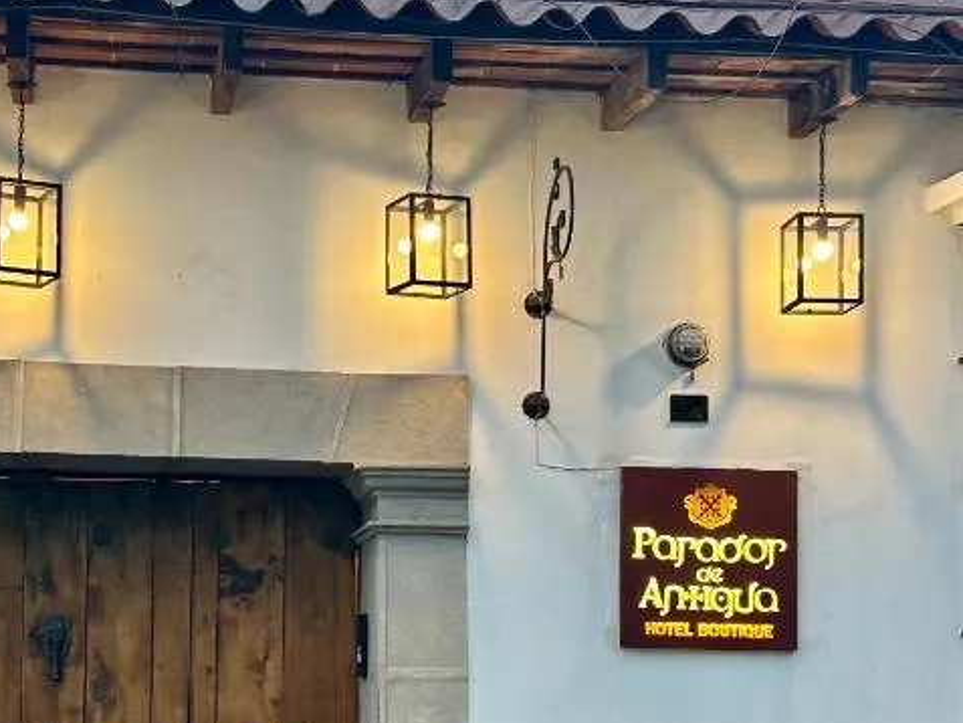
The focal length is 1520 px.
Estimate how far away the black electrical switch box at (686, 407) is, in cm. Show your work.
Endpoints: (668, 409), (709, 409)
Actual span ≈ 15.3 cm
Apparent span = 709 − 668 = 41 px
Depth = focal length × actual span / apparent span = 1520 × 15.3 / 41 = 567.2 cm
